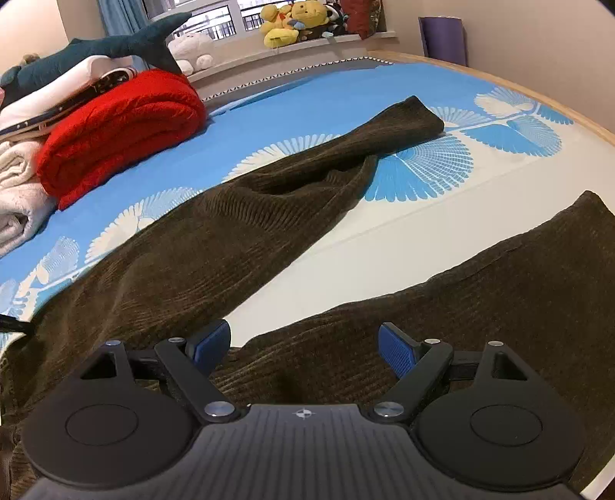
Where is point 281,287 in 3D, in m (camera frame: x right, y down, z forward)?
(-0.027, 0.029, 0.297)

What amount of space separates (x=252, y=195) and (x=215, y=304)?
0.479 ft

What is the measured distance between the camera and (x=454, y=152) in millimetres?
413

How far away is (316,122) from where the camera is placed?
608mm

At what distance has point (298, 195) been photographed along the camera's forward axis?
1.139 feet

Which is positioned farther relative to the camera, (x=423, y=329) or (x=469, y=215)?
(x=469, y=215)

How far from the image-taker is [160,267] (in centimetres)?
31.3

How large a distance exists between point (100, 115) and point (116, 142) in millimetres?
108

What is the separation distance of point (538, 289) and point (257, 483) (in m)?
0.286

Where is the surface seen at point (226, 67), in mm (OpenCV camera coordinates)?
(-357, -858, 1050)

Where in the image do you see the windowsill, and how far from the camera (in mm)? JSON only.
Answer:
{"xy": [268, 53], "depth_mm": 1058}

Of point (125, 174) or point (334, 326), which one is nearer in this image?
point (334, 326)

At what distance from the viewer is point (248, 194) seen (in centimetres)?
35.0

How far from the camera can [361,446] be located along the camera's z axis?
46 millimetres

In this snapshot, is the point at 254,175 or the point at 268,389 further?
the point at 254,175

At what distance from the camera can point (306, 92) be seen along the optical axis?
82.0cm

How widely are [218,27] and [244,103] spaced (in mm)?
1358

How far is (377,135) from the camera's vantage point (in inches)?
16.93

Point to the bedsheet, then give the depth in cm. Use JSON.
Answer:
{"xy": [315, 96], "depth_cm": 76.6}
